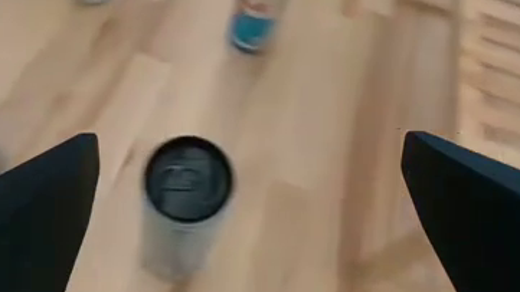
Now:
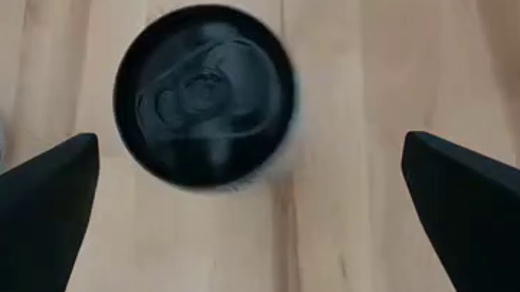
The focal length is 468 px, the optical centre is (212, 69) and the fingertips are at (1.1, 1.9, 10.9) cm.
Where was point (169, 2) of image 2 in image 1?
[151, 138]
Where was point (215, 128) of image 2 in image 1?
[188, 195]
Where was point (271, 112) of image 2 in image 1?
[216, 199]
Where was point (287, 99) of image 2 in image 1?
[224, 198]
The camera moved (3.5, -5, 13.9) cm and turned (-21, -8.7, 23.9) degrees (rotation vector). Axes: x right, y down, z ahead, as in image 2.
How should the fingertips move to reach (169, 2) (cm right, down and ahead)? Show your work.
In image 1: (151, 138)
Lens distortion: small
Without the rotation = (151, 138) rotated by (21, 8.7, -23.9) degrees = (218, -27)
Disparity in x = 218 - 169 = 49 px
Pixels from centre = 218 - 212 = 6 px
Depth = (focal length * move right - pixels from centre * move ahead) / disparity = (468 * 3.5 - 6 * 13.9) / 49 = (1638 - 83.4) / 49 = 1554.6 / 49 = 31.7 cm
Right of the camera = (x - centre x) * depth / focal length = (169 - 212) * 31.7 / 468 = -2.9 cm
Down from the camera = (y - centre y) * depth / focal length = (2 - 69) * 31.7 / 468 = -4.5 cm
Offset = (right, down, depth) - fingertips = (-2.9, -4.5, 31.7) - (1.1, 1.9, 10.9) = (-4.0, -6.4, 20.8) cm
Between the fingers? no
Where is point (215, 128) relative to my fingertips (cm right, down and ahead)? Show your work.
In image 1: (188, 195)
Lens distortion: small
Without the rotation = (188, 195) rotated by (21, 8.7, -23.9) degrees = (275, 9)
Disparity in y = 9 - 128 = -119 px
Pixels from centre = 9 - 69 = -60 px
Depth = (focal length * move down - pixels from centre * move ahead) / disparity = (468 * (-5) - (-60) * 13.9) / (-119) = (-2340 - (-834)) / (-119) = -1506 / (-119) = 12.7 cm
Right of the camera = (x - centre x) * depth / focal length = (215 - 212) * 12.7 / 468 = 0.1 cm
Down from the camera = (y - centre y) * depth / focal length = (128 - 69) * 12.7 / 468 = 1.6 cm
Offset = (right, down, depth) - fingertips = (0.1, 1.6, 12.7) - (1.1, 1.9, 10.9) = (-1.0, -0.3, 1.8) cm
Between the fingers? no
